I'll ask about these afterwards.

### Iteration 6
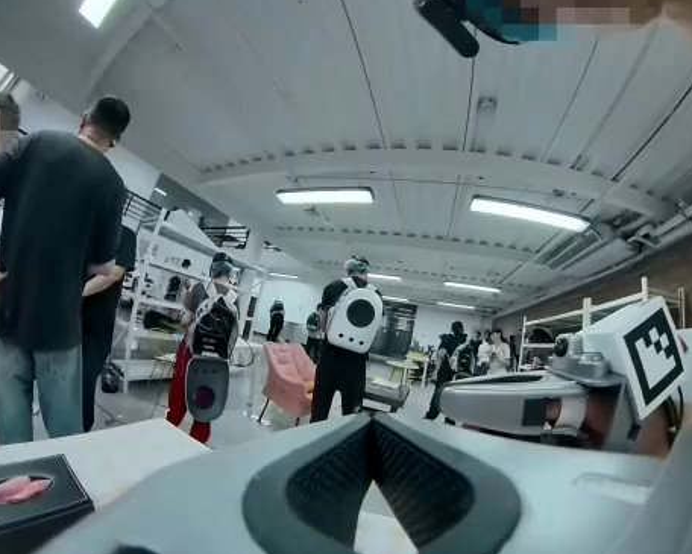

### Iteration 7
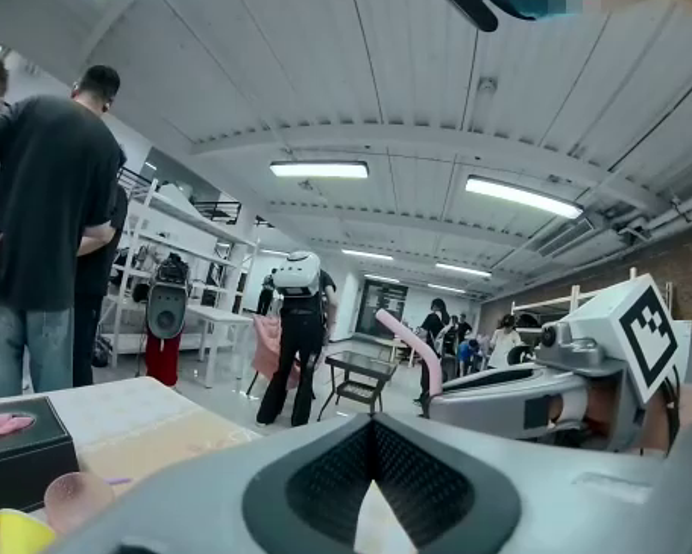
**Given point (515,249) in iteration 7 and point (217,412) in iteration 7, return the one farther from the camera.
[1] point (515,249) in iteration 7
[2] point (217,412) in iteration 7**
1

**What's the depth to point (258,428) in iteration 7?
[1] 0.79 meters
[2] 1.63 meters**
2

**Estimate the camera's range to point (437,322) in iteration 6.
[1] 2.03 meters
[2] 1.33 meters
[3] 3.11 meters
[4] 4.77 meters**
4

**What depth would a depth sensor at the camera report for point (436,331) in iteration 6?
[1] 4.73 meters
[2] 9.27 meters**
1

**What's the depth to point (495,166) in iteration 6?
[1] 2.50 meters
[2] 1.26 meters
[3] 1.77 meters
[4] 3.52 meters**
3

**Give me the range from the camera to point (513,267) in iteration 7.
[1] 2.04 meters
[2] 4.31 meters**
2

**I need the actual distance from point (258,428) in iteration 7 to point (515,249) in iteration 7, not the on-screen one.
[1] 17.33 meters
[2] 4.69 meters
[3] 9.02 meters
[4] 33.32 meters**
2

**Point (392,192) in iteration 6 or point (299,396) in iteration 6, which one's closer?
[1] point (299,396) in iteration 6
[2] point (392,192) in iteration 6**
1

